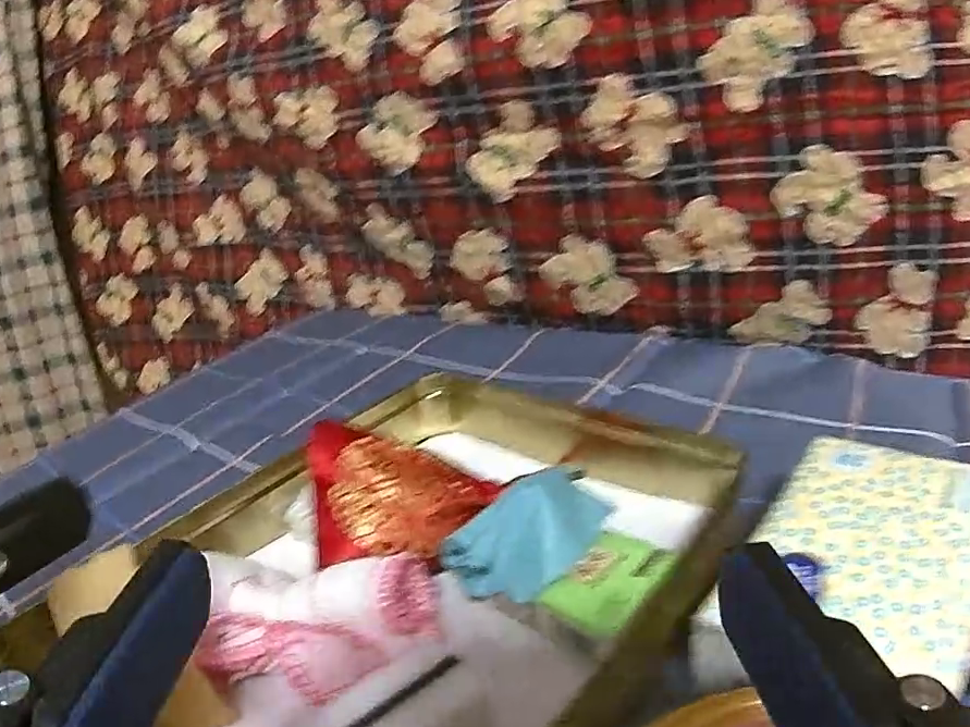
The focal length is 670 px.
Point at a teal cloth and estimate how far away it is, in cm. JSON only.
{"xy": [525, 530], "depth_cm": 24.4}
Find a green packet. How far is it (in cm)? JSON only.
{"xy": [606, 574], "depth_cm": 23.6}
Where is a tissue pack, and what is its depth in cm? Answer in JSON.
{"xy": [879, 546], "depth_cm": 19.3}
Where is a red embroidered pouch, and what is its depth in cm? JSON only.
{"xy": [389, 492], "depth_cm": 27.5}
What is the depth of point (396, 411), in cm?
37.4
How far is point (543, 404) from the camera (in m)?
0.346
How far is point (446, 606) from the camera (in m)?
0.272
